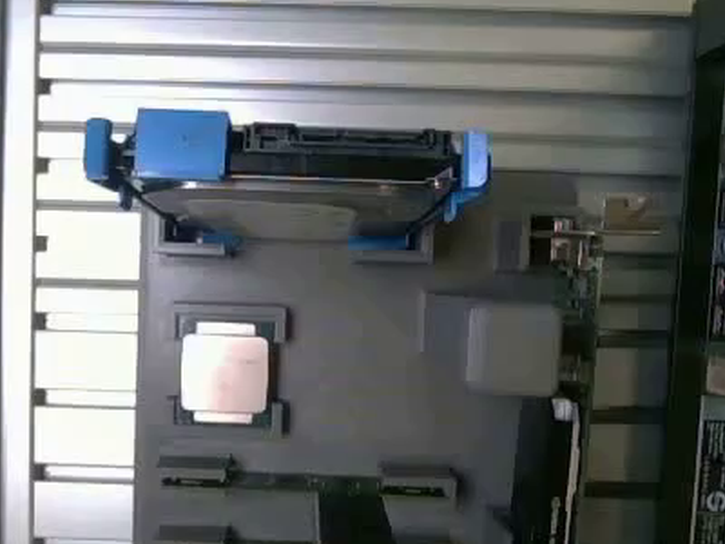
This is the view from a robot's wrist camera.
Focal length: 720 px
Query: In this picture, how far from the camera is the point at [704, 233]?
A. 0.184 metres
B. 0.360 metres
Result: B. 0.360 metres
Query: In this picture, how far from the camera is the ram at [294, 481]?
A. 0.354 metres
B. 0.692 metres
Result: A. 0.354 metres
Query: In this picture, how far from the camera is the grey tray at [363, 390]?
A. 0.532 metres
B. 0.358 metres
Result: B. 0.358 metres
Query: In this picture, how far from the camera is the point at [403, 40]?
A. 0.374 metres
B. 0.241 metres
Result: A. 0.374 metres
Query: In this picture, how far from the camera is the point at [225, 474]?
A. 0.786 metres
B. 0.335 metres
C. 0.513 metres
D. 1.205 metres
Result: B. 0.335 metres
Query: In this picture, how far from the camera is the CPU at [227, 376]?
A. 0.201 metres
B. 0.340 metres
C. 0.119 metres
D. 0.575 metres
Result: B. 0.340 metres
